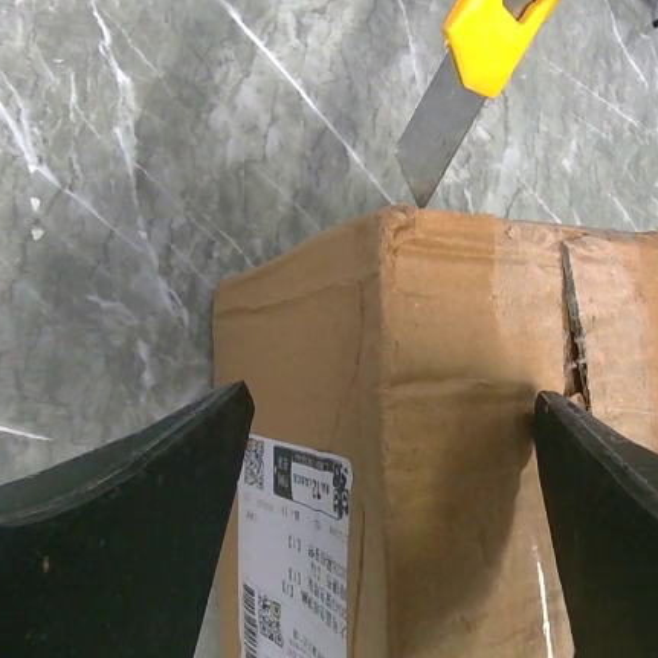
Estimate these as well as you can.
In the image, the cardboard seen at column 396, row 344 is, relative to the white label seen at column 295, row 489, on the right.
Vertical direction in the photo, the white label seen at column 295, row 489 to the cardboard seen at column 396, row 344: up.
